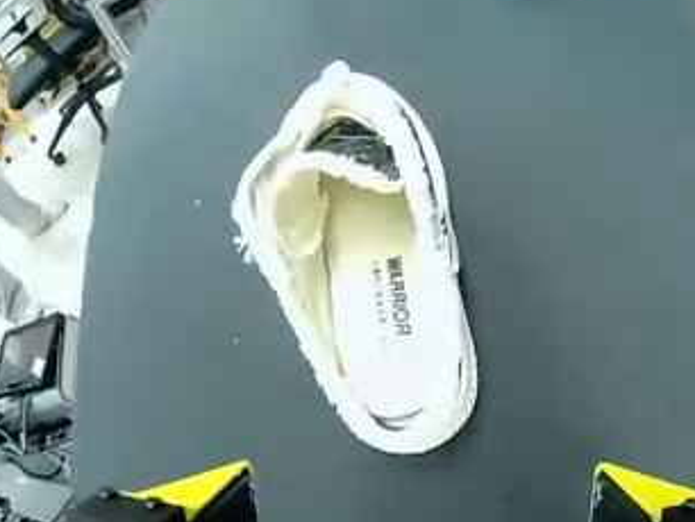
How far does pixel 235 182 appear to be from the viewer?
0.381 meters

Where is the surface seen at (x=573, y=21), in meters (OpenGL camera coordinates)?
(0.209, 0.237, -0.382)

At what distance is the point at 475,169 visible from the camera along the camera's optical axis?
32.0cm

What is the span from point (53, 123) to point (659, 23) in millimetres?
2889

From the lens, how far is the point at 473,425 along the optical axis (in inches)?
9.34

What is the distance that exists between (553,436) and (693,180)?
20.9 centimetres

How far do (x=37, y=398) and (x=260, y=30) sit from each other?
93.3 centimetres

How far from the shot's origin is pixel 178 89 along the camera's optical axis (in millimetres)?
492

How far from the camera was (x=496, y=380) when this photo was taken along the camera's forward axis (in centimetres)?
24.6

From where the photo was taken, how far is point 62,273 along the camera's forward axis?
1599mm

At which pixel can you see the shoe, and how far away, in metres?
(355, 266), 0.279 metres

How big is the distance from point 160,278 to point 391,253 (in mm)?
191

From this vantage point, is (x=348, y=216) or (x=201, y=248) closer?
(x=348, y=216)

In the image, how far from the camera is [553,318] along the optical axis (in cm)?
25.3

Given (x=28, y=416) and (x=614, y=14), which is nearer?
(x=614, y=14)

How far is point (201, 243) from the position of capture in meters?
0.358

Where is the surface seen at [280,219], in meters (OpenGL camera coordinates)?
(-0.033, 0.021, -0.234)

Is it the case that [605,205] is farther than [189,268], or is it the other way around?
[189,268]
